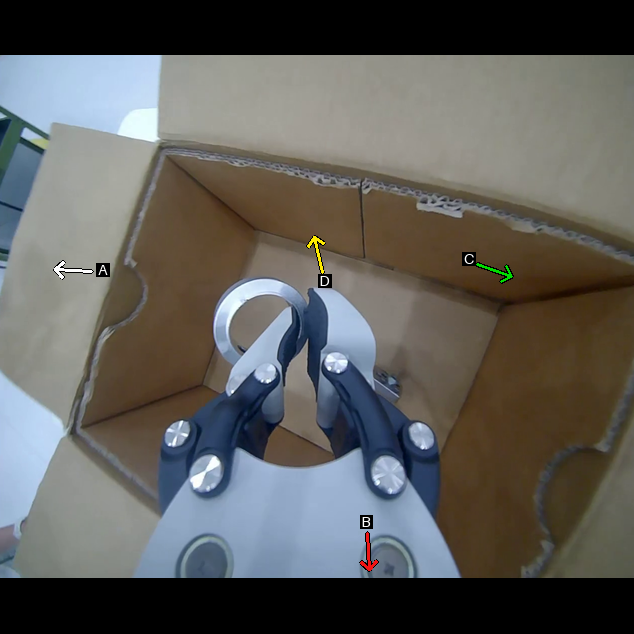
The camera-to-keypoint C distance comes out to sixteen centimetres.
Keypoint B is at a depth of four centimetres.
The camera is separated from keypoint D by twenty-five centimetres.
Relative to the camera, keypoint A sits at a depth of sixteen centimetres.
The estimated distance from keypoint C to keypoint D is seventeen centimetres.
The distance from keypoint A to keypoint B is twenty-six centimetres.
